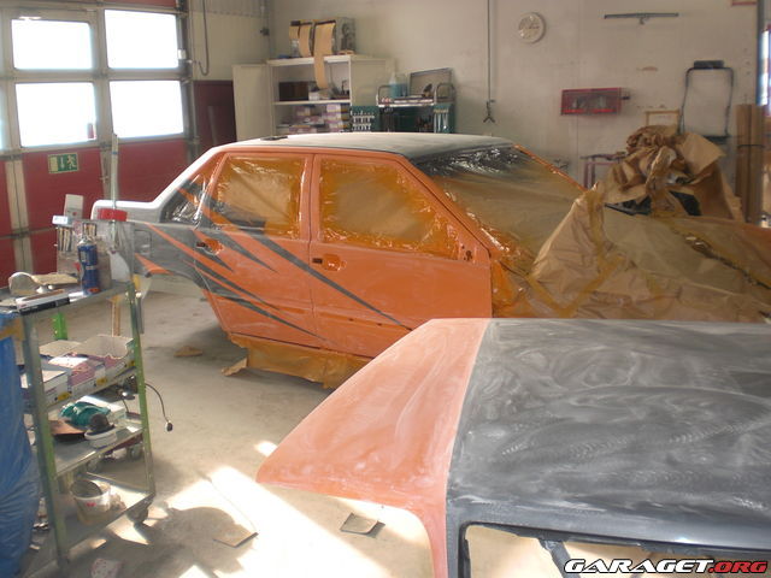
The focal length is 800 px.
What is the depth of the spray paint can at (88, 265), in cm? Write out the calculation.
Endpoints: (86, 238), (90, 293)
Physical size: about 20.0 cm
Apparent size = sqrt((90 - 86)^2 + (293 - 238)^2) = 55 px
Distance = focal length * physical size / apparent size = 800 * 20.0 / 55 = 290.9 cm
